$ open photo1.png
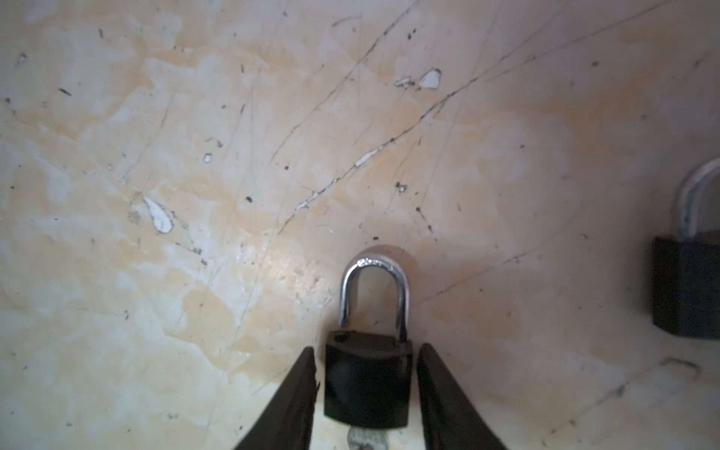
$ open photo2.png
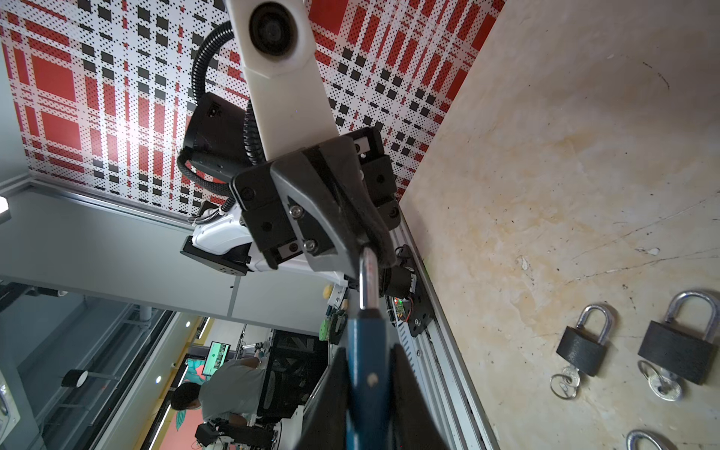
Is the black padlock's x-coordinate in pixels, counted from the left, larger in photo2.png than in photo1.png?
yes
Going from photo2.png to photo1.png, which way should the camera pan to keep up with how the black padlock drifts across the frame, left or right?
left
